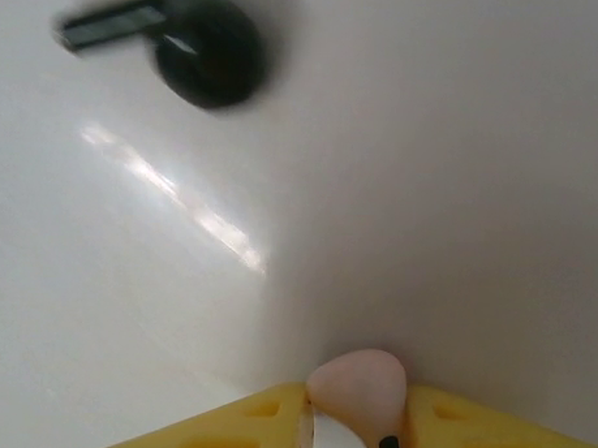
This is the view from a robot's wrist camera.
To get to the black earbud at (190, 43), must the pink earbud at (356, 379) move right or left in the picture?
left

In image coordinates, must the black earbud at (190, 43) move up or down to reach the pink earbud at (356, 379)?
down

